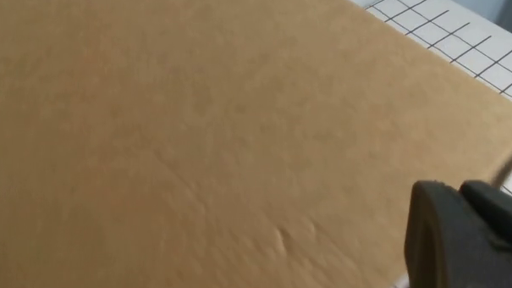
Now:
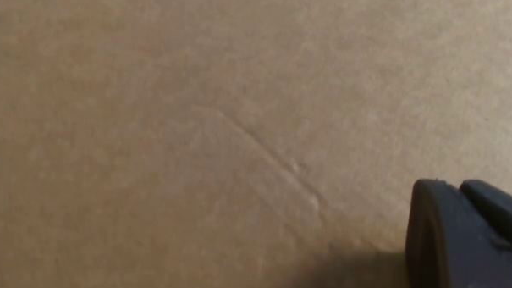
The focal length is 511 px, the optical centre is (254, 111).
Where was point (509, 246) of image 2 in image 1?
on the gripper
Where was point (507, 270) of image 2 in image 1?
on the gripper
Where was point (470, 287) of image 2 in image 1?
on the gripper
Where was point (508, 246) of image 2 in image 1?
on the gripper
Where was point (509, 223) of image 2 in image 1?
on the gripper
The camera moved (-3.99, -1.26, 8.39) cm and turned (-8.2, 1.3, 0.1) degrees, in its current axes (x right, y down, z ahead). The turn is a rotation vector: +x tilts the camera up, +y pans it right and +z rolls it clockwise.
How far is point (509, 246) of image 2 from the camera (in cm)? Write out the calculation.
In image 1: it moves with the camera, so can't triangulate
Estimated depth ≈ 8.8 cm
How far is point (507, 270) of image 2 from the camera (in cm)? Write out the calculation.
In image 1: it moves with the camera, so can't triangulate
Estimated depth ≈ 8.0 cm
